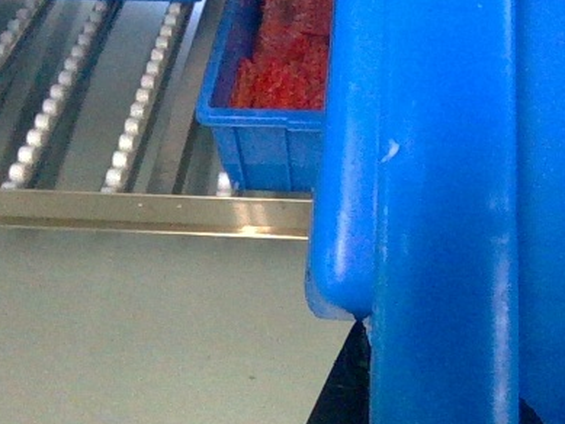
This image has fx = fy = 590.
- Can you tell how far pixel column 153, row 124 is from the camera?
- 1.046 m
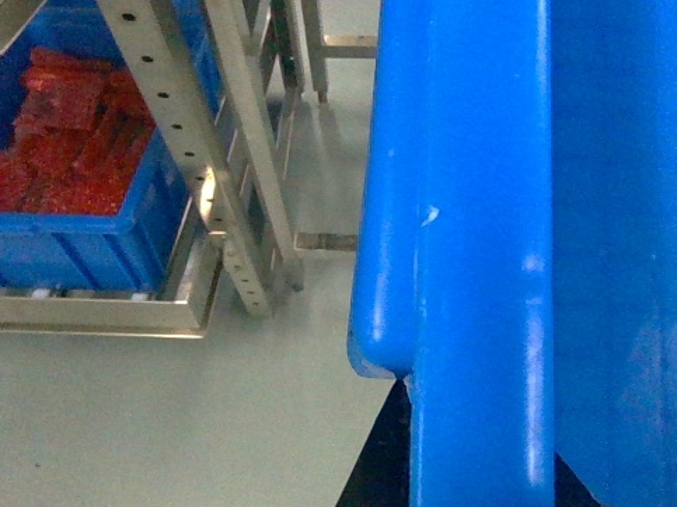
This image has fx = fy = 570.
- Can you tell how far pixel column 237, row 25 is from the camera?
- 0.640 m
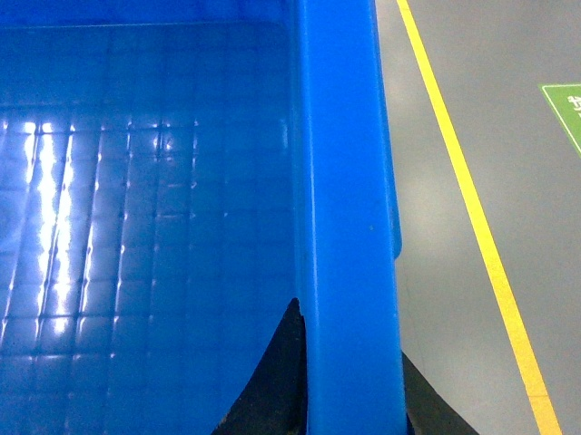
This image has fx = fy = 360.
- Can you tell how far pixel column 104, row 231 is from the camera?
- 0.232 m
